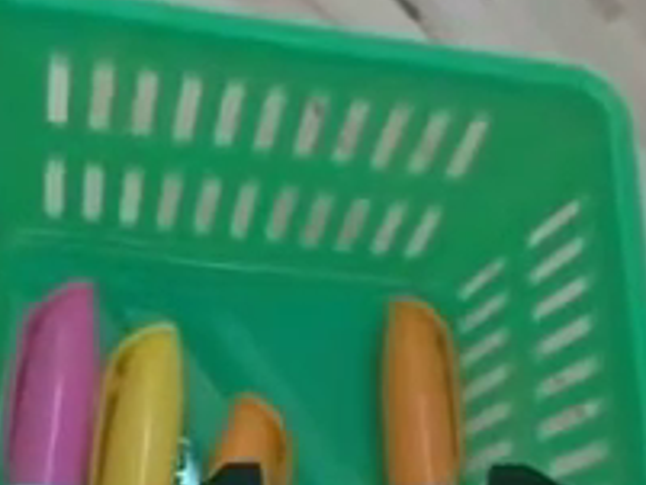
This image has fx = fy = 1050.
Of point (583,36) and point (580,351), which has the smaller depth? Point (580,351).
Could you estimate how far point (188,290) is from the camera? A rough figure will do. 201 millimeters.
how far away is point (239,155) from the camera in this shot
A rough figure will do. 182 millimeters.
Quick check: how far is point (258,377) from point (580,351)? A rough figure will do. 62 millimeters.
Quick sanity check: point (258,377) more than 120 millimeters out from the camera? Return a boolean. True
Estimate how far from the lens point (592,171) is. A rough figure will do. 173 millimeters.
